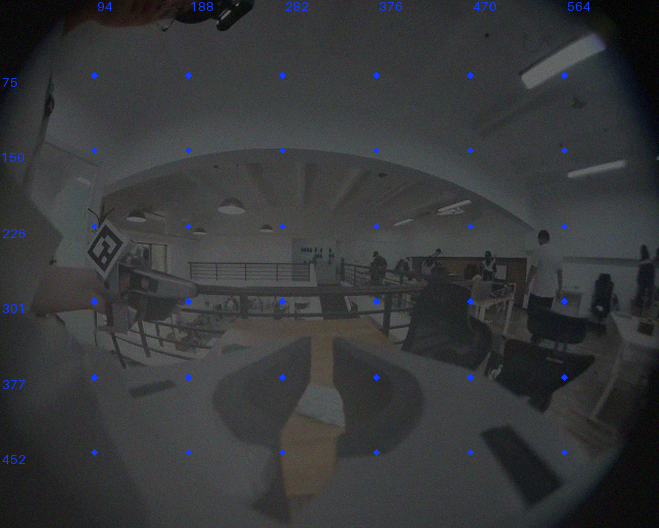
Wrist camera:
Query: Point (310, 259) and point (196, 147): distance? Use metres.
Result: About 5.51 m.
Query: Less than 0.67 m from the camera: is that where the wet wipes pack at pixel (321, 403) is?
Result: yes
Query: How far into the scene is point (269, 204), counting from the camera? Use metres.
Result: It's 5.47 m away.
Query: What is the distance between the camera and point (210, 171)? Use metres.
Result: Estimated at 3.06 m.
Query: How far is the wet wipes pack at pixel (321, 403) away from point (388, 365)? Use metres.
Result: They're about 0.50 m apart.
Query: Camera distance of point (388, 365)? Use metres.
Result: Roughly 0.06 m from the viewpoint.
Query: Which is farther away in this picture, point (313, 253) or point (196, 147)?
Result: Point (313, 253), I'd say.
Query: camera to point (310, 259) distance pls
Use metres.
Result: Roughly 6.34 m from the viewpoint.
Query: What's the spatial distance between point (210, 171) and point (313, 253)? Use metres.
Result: 4.53 m or so.
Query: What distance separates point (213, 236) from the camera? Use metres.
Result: I'd say 5.52 m.
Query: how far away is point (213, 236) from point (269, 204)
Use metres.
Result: ~2.67 m
